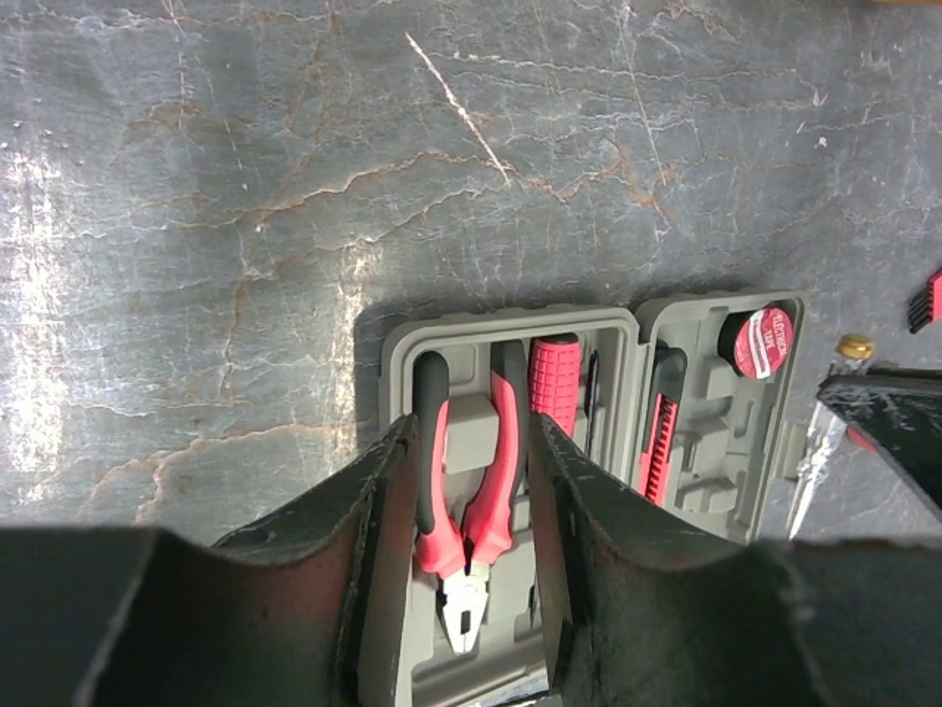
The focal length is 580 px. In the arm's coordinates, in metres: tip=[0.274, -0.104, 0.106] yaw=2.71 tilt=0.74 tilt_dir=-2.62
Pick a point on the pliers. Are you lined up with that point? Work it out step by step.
Pliers: at (459, 556)
Spot straight below the gripper: (360, 343)
Offset right in the image ≈ 0.033 m
Offset up in the image ≈ -0.098 m
Image right, in the arm's axes = (cos(yaw), sin(yaw)) = (cos(2.71), sin(2.71)) = (-0.908, 0.418)
Image up, in the arm's axes = (-sin(yaw), cos(yaw)) = (-0.418, -0.908)
Move = offset right × image right + offset up × image up = 0.033 × (-0.908, 0.418) + (-0.098) × (-0.418, -0.908) = (0.011, 0.103) m
Goal = tip + move = (0.274, -0.104) + (0.011, 0.103) = (0.285, -0.001) m
Distance to move = √(0.011² + 0.103²) = 0.104 m
Lined up (within 0.02 m)? 0.104 ≥ 0.02, so no
